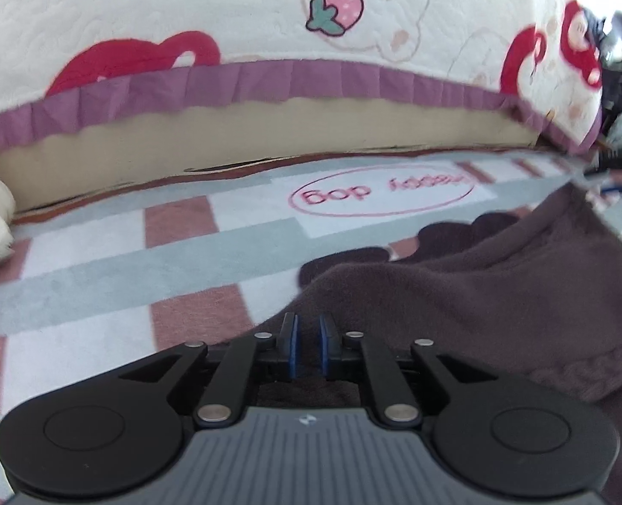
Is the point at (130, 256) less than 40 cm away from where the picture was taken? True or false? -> True.
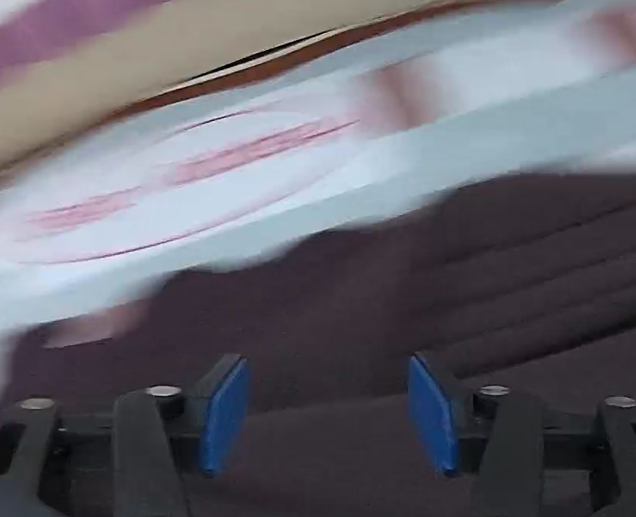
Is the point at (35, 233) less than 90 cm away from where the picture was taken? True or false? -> True.
